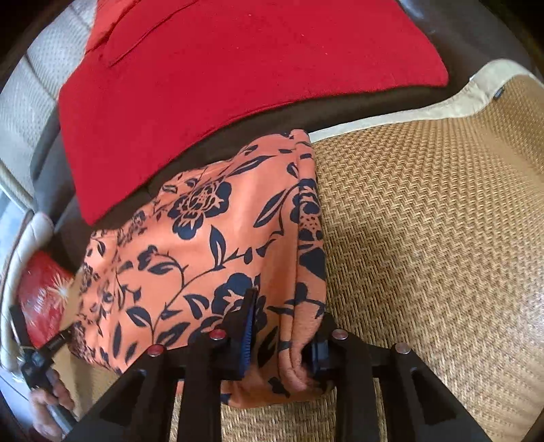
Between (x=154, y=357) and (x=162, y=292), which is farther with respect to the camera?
(x=162, y=292)

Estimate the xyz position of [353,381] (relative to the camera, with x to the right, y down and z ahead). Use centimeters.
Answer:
(2.6, 4.8, 5.4)

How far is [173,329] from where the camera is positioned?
0.13 meters

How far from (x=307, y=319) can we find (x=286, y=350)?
1.7 centimetres

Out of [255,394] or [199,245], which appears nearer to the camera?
[255,394]

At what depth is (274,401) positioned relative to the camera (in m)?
0.09

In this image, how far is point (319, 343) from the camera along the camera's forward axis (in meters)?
0.08

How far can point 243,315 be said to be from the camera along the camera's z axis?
99 millimetres

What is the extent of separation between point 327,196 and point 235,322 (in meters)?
0.16

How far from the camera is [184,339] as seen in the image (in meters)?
0.13

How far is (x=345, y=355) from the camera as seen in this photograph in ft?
0.22

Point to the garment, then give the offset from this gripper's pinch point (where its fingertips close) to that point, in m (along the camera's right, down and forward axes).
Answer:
(211, 245), offset (-0.051, -0.031, 0.032)

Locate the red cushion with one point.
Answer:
(221, 68)

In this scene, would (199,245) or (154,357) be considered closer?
(154,357)

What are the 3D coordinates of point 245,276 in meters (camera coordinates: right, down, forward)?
(-0.020, 0.027, 0.143)

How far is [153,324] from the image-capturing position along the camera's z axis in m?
0.14

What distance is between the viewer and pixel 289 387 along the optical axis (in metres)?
0.08

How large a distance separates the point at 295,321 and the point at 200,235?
0.11 m

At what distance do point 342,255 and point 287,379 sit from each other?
0.12 metres
